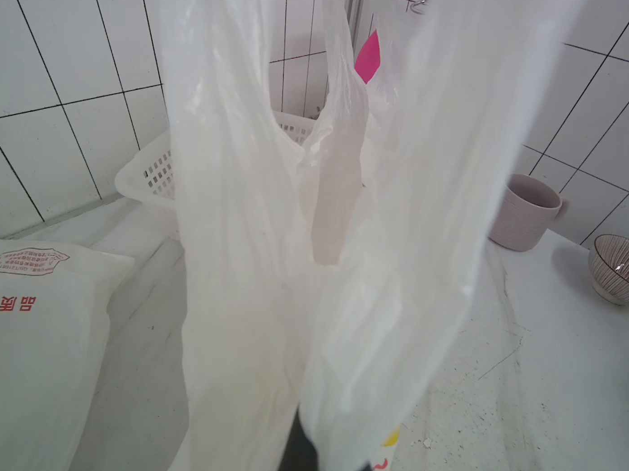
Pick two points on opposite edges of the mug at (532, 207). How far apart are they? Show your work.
True span: about 11.4 cm
Endpoints: (515, 250), (543, 182)
Span in the image = sqrt((543 - 515)^2 + (250 - 182)^2) = 74 px
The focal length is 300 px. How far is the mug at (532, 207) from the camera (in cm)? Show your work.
Depth = focal length * true span / span in the image = 300 * 11.4 / 74 = 46.2 cm
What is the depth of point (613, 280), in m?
0.414
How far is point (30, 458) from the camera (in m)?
0.232
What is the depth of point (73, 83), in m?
0.401
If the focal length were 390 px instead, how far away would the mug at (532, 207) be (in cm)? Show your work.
Depth = focal length * true span / span in the image = 390 * 11.4 / 74 = 60.1 cm
